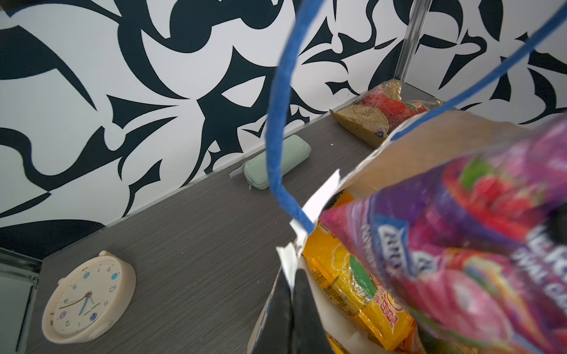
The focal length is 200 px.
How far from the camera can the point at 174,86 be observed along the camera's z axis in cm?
40.9

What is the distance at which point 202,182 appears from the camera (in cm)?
52.2

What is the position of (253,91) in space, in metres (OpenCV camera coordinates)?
(-0.096, -0.186, 0.506)

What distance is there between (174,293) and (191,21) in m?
0.472

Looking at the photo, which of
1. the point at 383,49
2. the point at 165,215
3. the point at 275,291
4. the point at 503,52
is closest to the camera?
the point at 275,291

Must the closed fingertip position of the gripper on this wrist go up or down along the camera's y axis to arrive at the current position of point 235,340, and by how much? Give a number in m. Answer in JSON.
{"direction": "down", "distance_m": 0.208}

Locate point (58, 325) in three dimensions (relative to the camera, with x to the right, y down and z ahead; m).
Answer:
(-0.385, 0.243, 0.329)

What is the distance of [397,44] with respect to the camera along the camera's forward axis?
68.8 cm

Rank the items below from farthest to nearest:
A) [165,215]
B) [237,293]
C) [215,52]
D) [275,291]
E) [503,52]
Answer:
[503,52] > [165,215] > [215,52] > [237,293] > [275,291]

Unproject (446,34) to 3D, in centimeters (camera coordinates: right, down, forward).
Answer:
(47.5, -38.5, 60.4)

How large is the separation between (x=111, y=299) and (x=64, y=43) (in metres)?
0.394

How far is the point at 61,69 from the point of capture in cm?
31.2

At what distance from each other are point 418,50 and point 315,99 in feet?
1.342

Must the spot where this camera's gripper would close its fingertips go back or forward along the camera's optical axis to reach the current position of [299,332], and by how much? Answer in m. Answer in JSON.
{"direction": "back", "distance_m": 0.034}

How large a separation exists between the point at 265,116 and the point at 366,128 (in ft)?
0.910

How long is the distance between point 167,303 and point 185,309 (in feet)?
0.119

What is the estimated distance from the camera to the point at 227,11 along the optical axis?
384 mm

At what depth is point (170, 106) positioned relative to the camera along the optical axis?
0.425 metres

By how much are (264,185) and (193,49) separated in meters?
0.301

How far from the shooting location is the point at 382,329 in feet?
0.858

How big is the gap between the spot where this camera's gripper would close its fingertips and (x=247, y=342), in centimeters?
31.2

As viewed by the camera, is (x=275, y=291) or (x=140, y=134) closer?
(x=275, y=291)

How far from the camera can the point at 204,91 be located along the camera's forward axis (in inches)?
17.52

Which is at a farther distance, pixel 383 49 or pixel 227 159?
pixel 383 49

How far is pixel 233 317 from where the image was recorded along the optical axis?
337 millimetres

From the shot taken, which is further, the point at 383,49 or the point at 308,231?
the point at 383,49

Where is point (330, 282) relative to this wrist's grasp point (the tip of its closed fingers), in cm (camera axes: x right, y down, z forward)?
(5.9, 10.2, 19.1)
